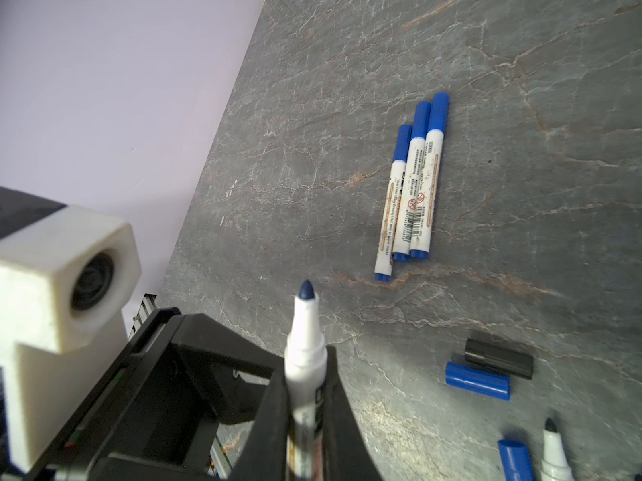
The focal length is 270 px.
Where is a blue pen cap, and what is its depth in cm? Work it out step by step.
Pixel: (438, 116)
Edge pixels: (436, 129), (441, 92)
Size in the image = √((441 - 436)² + (129 - 92)²) = 37 px
Physical size ≈ 3.2 cm
Depth = focal length · physical size / size in the image = 270 · 3.2 / 37 = 23.4 cm
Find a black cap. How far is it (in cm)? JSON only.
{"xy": [510, 361], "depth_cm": 16.0}
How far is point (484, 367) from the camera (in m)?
0.177
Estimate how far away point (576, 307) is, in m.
0.156
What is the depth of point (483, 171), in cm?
20.7
